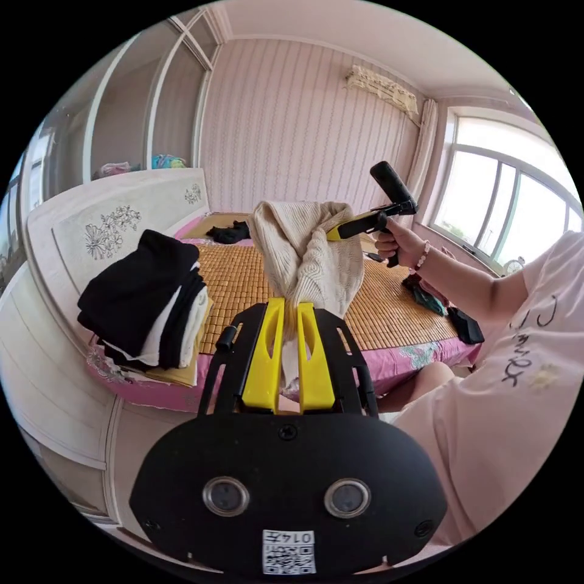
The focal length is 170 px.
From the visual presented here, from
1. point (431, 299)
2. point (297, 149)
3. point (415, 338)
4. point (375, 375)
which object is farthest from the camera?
point (297, 149)

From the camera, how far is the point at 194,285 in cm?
50.3

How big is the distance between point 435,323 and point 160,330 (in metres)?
1.348

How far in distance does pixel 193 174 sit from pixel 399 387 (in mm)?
2548

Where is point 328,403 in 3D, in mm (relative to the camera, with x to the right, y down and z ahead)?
(14, 43, 61)

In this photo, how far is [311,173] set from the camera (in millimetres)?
1930

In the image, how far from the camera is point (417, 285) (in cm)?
102.9

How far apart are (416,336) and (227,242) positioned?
1.434 metres

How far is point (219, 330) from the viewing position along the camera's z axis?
58.4cm

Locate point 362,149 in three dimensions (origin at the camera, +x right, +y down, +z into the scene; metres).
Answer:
(0.938, -2.035, 1.732)

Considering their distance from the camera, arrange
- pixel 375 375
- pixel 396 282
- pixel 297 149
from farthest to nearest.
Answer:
pixel 297 149, pixel 396 282, pixel 375 375

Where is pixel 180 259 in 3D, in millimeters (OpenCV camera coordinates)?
(-313, -103, 405)

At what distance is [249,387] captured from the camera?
6.5cm

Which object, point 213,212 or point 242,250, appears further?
point 213,212

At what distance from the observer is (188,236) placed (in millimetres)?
1293

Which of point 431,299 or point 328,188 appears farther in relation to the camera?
point 328,188

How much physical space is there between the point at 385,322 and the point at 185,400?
951mm

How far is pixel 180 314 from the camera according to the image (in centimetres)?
42.4

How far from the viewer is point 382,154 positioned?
5.795 feet

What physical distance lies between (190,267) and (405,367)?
0.925m

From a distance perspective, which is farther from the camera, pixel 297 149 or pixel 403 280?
pixel 297 149

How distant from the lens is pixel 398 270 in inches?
55.82

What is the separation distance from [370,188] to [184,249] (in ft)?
8.752
